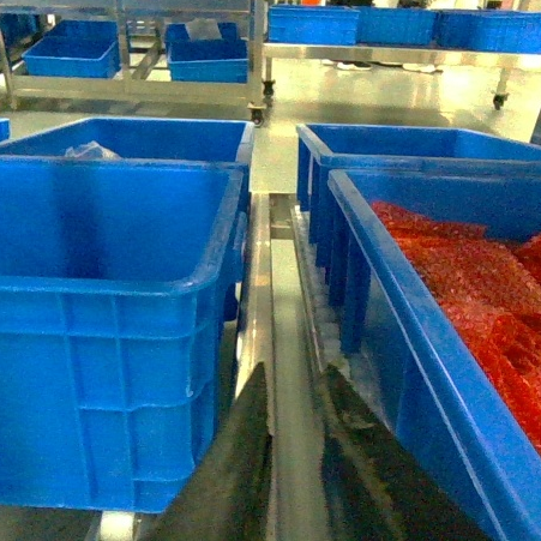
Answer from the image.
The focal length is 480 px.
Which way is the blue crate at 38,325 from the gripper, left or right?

left

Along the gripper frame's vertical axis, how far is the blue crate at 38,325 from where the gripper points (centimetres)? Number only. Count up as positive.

-8.6

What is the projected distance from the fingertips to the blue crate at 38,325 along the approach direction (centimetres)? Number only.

12.4

